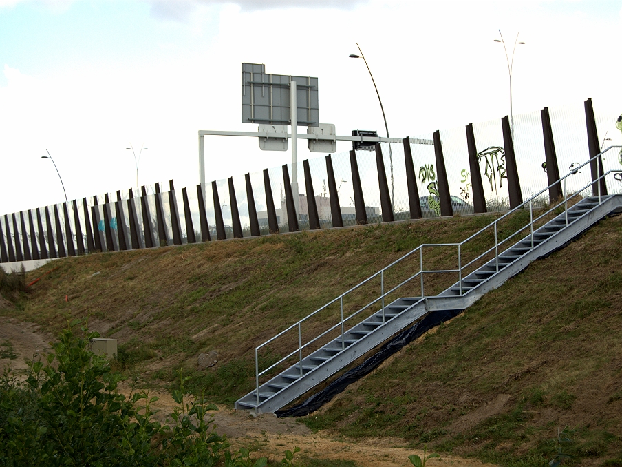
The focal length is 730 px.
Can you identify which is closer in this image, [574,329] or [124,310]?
[574,329]

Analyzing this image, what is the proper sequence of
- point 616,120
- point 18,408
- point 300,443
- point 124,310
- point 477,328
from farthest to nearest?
point 124,310 > point 616,120 > point 477,328 > point 300,443 > point 18,408

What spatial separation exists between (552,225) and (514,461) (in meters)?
7.74

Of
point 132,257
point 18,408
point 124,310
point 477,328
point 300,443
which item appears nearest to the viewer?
point 18,408

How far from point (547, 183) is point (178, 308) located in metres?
12.1

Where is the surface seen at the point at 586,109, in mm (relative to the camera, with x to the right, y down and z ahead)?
(7034, -3153, 18432)

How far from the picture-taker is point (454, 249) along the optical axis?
1776cm

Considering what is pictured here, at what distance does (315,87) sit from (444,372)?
86.2ft

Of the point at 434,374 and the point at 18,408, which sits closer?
the point at 18,408

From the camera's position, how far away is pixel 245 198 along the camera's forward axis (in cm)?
3535

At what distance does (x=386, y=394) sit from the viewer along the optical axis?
1249 cm

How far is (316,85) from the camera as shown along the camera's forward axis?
3653cm

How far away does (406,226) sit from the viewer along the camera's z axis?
2173 cm

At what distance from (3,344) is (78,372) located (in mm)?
20443

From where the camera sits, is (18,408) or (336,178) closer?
(18,408)

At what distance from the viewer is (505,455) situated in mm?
9197

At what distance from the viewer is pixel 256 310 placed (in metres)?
20.0

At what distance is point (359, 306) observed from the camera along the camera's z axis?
16.6m

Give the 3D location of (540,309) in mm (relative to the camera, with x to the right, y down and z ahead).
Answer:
(4046, 1341, 12746)

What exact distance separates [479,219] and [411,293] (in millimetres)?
4348

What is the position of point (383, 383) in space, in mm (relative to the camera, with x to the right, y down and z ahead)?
(1289, 2656, 12884)

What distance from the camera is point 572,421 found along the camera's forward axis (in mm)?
9344

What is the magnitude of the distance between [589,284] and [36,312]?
2569 centimetres
